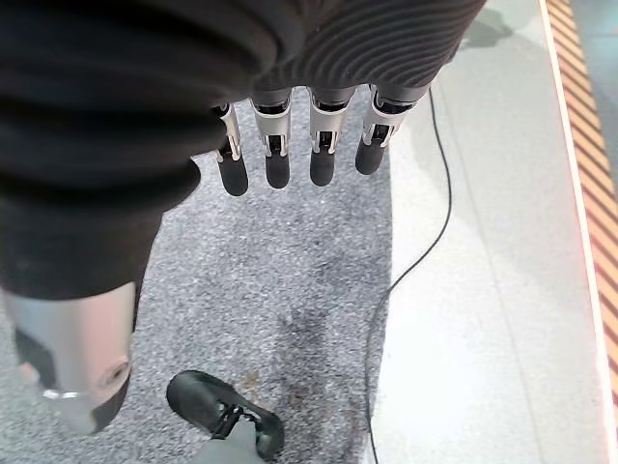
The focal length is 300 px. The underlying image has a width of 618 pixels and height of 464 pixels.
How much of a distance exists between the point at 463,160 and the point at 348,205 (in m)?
0.334

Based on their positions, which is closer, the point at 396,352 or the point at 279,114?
the point at 279,114

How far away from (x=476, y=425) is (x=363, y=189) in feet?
1.605

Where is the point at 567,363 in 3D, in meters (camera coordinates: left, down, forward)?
(-0.536, 0.226, 0.603)

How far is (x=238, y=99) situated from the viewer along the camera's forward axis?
0.066 m

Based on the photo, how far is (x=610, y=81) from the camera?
880mm

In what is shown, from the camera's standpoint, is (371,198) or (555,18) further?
(555,18)

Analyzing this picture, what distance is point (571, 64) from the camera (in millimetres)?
895

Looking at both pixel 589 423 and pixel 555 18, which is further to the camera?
pixel 555 18

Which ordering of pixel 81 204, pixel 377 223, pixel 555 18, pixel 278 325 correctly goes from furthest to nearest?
pixel 555 18 > pixel 377 223 > pixel 278 325 > pixel 81 204

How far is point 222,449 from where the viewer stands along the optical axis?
315mm

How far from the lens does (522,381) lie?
58.4 cm

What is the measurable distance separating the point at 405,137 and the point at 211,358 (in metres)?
0.658

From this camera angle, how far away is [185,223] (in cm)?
60.7

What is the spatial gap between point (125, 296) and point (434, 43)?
0.104m

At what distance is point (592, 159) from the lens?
30.80 inches

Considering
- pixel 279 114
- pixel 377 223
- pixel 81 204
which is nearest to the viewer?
pixel 81 204

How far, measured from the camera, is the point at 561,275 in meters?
0.667

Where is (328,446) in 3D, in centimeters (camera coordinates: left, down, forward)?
(-5.5, 31.9, 49.9)

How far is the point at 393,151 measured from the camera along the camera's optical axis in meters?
0.734

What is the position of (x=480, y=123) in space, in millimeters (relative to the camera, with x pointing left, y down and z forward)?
(-480, -325, 794)

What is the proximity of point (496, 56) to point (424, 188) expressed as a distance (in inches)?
21.78

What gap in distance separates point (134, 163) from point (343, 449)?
0.574 meters
